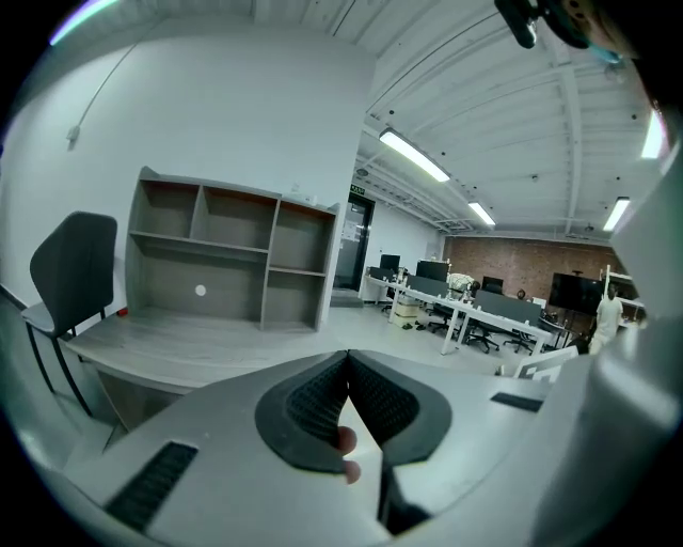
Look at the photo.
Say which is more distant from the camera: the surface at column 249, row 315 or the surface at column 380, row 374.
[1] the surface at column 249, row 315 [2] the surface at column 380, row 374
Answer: [1]
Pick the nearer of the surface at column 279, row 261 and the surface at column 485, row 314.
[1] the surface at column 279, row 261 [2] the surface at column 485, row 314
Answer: [1]
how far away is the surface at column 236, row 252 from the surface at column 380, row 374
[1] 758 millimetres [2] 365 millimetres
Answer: [1]
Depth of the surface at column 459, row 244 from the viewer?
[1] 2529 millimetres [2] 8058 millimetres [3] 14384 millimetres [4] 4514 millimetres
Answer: [4]
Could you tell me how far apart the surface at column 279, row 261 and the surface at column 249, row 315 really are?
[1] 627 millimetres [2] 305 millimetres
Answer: [2]
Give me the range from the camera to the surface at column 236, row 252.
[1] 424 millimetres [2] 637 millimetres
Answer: [2]
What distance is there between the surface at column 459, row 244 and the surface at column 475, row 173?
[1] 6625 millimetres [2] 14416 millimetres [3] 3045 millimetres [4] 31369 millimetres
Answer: [3]
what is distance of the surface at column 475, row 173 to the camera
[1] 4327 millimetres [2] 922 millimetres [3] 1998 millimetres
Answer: [3]
